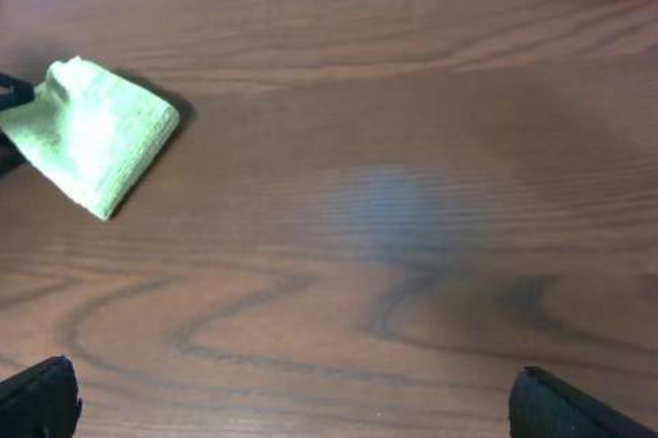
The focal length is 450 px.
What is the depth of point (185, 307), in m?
0.332
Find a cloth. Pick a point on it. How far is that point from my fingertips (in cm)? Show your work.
Where the fingertips would meet: pixel (289, 399), depth ≈ 9.5 cm
Cloth: pixel (91, 131), depth ≈ 37.5 cm
Forward = object depth - fingertip depth = 37.5 - 9.5 = 28.0 cm
Right of the fingertips ≈ -16.8 cm
Down from the fingertips ≈ -12.2 cm
Distance = √(forward² + right² + down²) = √(28.0² + (-16.8)² + (-12.2)²) = 34.9 cm
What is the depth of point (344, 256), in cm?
32.3
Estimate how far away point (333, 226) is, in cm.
33.5
